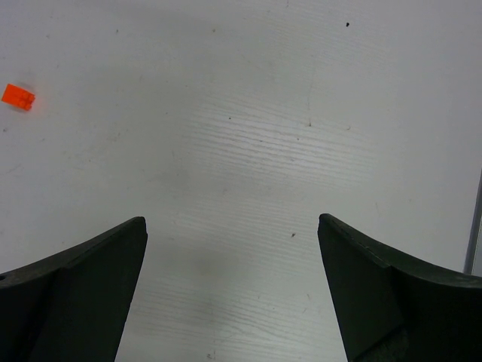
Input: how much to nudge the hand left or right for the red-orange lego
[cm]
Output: left: 18.2 cm
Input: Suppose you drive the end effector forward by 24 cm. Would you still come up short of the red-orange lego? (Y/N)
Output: N
